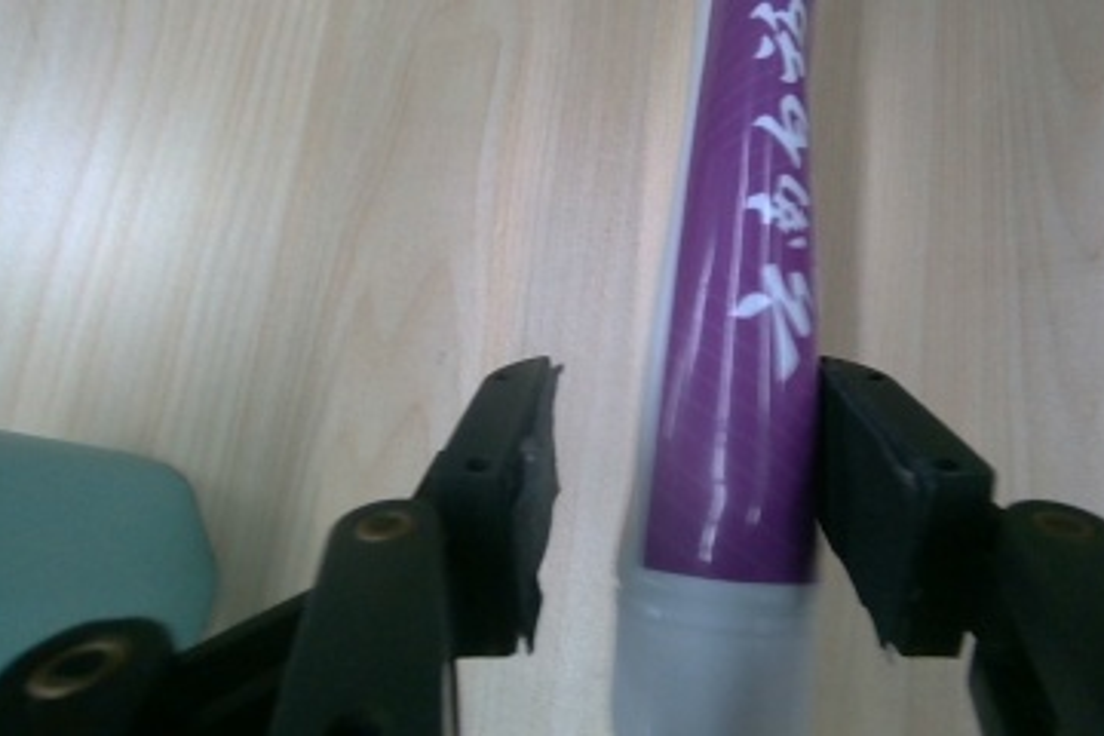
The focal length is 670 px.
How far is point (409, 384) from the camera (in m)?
0.186
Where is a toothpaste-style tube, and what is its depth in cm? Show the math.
Location: (719, 556)
Edge pixels: (652, 366), (817, 370)
Size in the image = √((817 − 652)² + (370 − 366)²) = 165 px
Real size ≈ 2.4 cm
Distance = focal length × real size / size in the image = 670 × 2.4 / 165 = 9.7 cm
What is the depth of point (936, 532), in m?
0.070
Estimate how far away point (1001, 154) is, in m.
0.170
